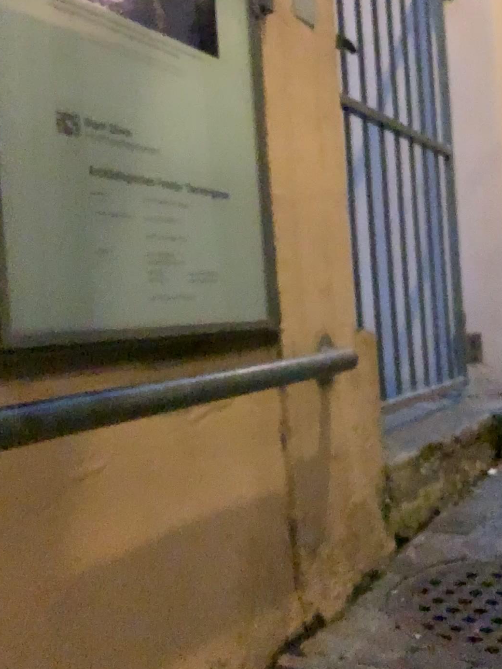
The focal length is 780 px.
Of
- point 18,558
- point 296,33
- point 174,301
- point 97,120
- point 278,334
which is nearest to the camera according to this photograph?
point 18,558

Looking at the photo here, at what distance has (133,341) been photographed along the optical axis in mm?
1055

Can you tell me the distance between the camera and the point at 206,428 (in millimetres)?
1186

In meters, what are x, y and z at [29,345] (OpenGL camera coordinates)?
(-0.25, -0.01, -0.88)

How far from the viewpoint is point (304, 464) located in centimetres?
139

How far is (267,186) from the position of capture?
1367mm

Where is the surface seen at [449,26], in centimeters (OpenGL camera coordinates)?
(73, 113, -285)

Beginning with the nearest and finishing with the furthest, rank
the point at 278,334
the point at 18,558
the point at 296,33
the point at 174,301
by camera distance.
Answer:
the point at 18,558
the point at 174,301
the point at 278,334
the point at 296,33

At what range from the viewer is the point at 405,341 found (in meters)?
2.43

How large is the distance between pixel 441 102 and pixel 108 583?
241 centimetres

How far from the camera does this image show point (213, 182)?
1220mm

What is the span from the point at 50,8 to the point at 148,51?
0.18 m

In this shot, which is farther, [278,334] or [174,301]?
[278,334]

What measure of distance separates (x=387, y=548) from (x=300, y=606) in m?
0.40

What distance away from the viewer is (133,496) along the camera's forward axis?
3.37 ft

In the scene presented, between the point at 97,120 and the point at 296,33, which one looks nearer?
the point at 97,120

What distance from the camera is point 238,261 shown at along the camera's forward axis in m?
1.27

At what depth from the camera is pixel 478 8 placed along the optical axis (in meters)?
2.81

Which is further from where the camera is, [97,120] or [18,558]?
[97,120]

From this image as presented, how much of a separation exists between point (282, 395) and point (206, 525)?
296 millimetres

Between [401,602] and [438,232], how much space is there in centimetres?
141

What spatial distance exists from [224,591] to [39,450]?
45cm

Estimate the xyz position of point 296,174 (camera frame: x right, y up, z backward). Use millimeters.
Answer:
(86, 298, -1450)
